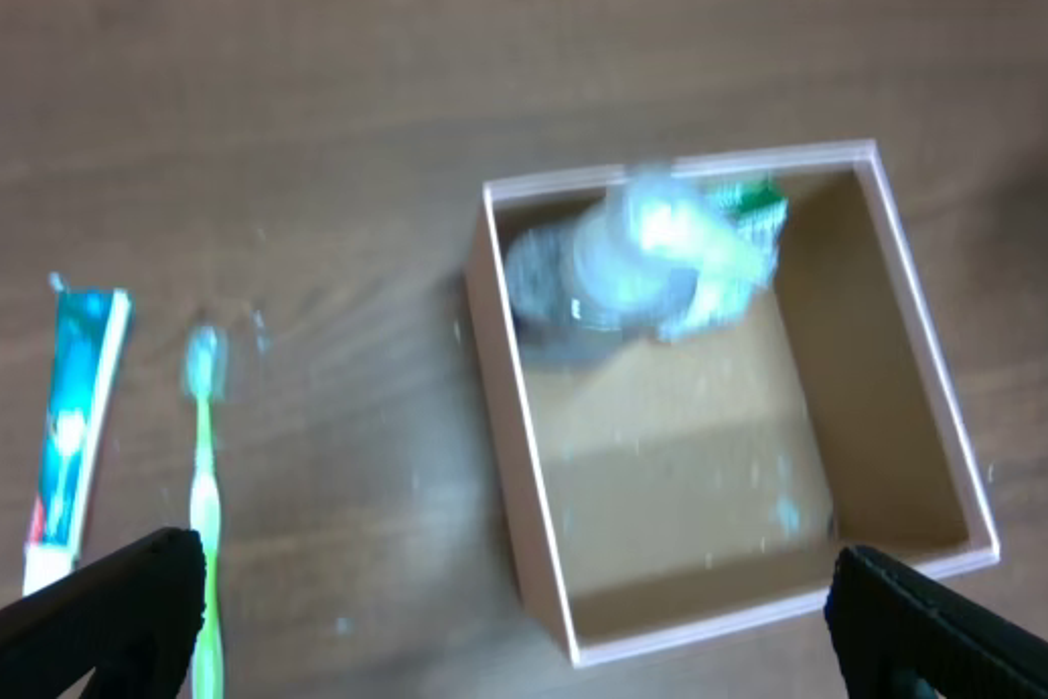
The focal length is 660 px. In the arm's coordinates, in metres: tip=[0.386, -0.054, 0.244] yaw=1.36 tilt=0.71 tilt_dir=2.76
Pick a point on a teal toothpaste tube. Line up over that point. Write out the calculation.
Teal toothpaste tube: at (92, 311)
Spot straight below the gripper: (436, 517)
Error right in the picture ≈ -0.179 m
Error up in the picture ≈ 0.099 m
Picture right, in the arm's axes = (cos(yaw), sin(yaw)) = (cos(1.36), sin(1.36)) = (0.209, 0.978)
Picture up, in the arm's axes = (-sin(yaw), cos(yaw)) = (-0.978, 0.209)
Move = error right × picture right + error up × picture up = -0.179 × (0.209, 0.978) + 0.099 × (-0.978, 0.209) = (-0.134, -0.154) m
Goal = tip + move = (0.386, -0.054) + (-0.134, -0.154) = (0.252, -0.208) m
Distance to move = √((-0.134)² + (-0.154)²) = 0.204 m
Already lined up (within 0.02 m)? 0.204 ≥ 0.02, so no
